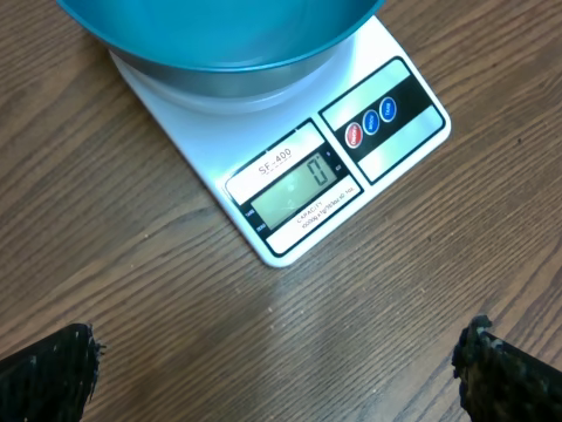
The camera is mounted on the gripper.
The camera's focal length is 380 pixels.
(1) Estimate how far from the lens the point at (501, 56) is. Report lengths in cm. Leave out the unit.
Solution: 27.4
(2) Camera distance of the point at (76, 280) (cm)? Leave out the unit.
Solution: 22.3
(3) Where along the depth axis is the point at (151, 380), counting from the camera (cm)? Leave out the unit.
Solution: 21.9
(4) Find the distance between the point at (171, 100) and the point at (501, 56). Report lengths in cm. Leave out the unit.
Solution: 23.6
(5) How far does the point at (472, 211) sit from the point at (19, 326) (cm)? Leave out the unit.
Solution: 28.9
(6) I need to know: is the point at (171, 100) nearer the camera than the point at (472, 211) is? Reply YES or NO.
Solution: YES
